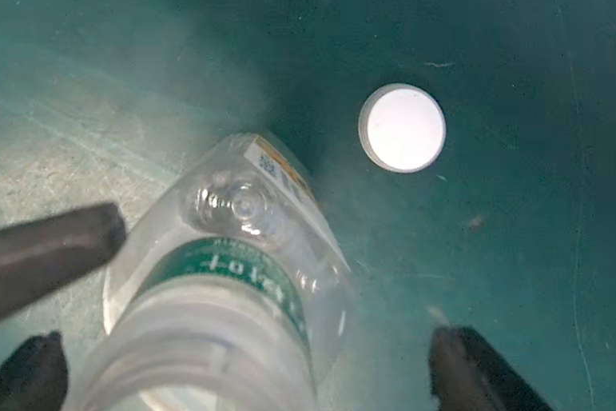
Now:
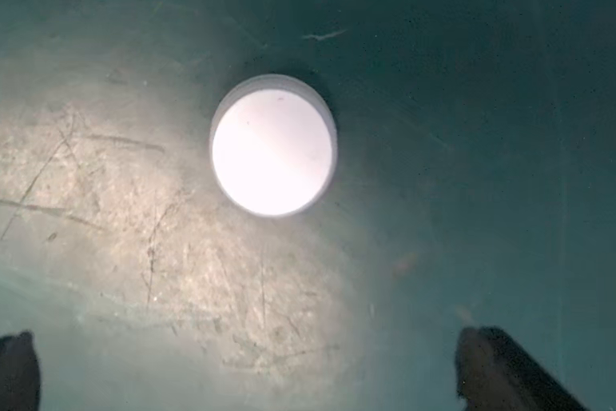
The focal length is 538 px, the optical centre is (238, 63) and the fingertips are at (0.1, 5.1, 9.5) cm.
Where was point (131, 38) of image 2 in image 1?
[320, 45]
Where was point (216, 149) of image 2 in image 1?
[370, 118]
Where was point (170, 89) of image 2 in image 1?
[339, 80]
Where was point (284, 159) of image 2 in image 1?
[412, 133]
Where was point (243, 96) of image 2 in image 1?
[390, 90]
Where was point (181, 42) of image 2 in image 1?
[350, 53]
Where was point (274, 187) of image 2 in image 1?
[402, 152]
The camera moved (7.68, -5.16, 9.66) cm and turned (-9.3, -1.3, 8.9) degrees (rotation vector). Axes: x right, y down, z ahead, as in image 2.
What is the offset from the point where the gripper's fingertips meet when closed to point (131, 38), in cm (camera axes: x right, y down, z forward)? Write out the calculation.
Same point in image 1: (320, 45)
Lens distortion: small
With the camera's turn undone = (320, 45) rotated by (9.3, 1.3, -8.9) degrees = (324, -57)
Shift in x = 324 − 131 = 193 px
Pixels from centre = 324 − 238 = 86 px
Depth = (focal length × move right − pixels from centre × move ahead) / shift = (538 × 7.68 − 86 × 9.66) / 193 = (4131.84 − 830.76) / 193 = 3301.08 / 193 = 17.1 cm
Right of the camera = (x − centre x) × depth / focal length = (131 − 238) × 17.1 / 538 = -3.4 cm
Down from the camera = (y − centre y) × depth / focal length = (38 − 63) × 17.1 / 538 = -0.8 cm
Offset = (right, down, depth) − fingertips = (-3.4, -0.8, 17.1) − (0.1, 5.1, 9.5) = (-3.5, -5.9, 7.6) cm
Would the fingertips close on that exact spot? no
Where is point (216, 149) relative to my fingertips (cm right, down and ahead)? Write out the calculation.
Same point in image 1: (370, 118)
Lens distortion: small
With the camera's turn undone = (370, 118) rotated by (9.3, 1.3, -8.9) degrees = (383, 9)
Shift in x = 383 − 216 = 167 px
Pixels from centre = 383 − 238 = 145 px
Depth = (focal length × move right − pixels from centre × move ahead) / shift = (538 × 7.68 − 145 × 9.66) / 167 = (4131.84 − 1400.7) / 167 = 2731.14 / 167 = 16.4 cm
Right of the camera ≈ -0.7 cm
Down from the camera ≈ 2.4 cm
Offset = (right, down, depth) − fingertips = (-0.7, 2.4, 16.4) − (0.1, 5.1, 9.5) = (-0.8, -2.7, 6.9) cm
Would the fingertips close on that exact spot? no
